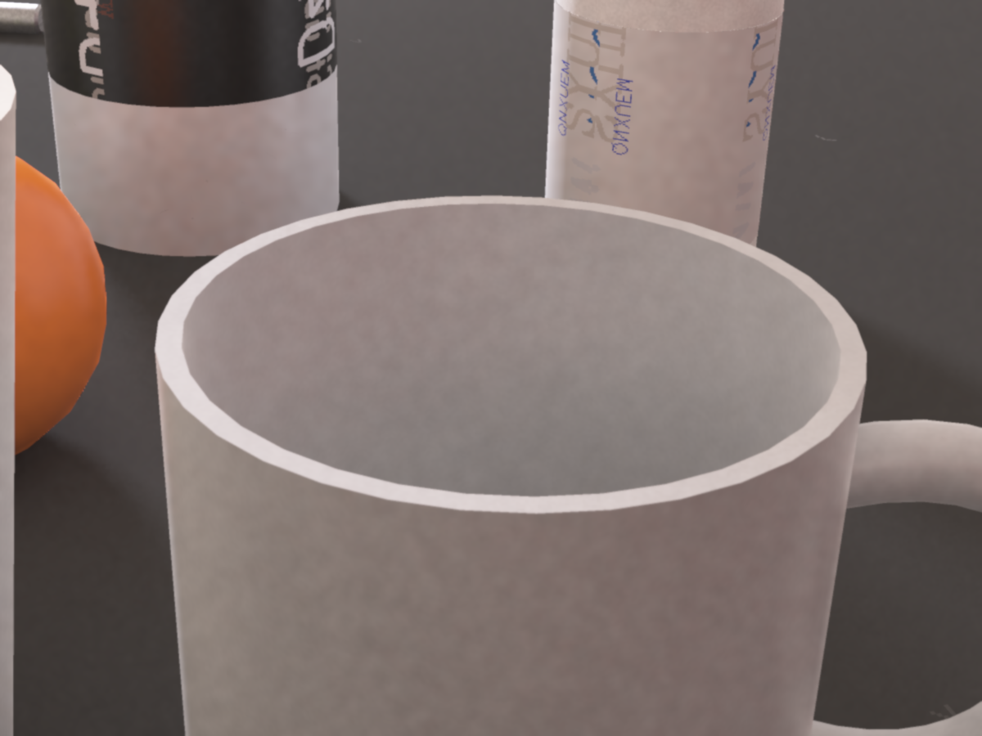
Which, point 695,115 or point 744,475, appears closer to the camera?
point 744,475

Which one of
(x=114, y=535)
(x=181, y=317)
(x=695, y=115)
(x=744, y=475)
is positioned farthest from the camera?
(x=695, y=115)

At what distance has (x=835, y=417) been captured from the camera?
0.17 metres

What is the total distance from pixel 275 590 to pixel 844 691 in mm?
125

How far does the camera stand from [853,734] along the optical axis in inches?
8.34

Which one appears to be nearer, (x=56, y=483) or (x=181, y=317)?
(x=181, y=317)

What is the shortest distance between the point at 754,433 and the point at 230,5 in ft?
0.70

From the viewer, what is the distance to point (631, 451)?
237 mm

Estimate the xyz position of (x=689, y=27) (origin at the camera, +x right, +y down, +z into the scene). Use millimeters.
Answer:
(44, -75, 349)

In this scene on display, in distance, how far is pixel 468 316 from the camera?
232mm

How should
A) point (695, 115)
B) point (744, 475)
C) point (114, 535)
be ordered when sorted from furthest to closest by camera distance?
point (695, 115)
point (114, 535)
point (744, 475)

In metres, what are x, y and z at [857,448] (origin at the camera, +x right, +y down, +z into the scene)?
(0.044, 0.010, 0.189)

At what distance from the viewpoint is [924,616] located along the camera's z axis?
27.7 cm

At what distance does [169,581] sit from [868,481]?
0.14 m

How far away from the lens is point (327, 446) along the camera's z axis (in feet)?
0.76

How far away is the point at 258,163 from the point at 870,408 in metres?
0.17

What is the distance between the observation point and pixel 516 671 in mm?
162

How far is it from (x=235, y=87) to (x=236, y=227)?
37 millimetres

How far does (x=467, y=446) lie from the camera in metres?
0.24

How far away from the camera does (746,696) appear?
6.90 inches

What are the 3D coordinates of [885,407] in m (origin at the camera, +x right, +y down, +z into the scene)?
(0.086, 0.009, 0.345)

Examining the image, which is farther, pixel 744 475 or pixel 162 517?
pixel 162 517

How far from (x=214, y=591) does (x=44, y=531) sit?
12.8 cm
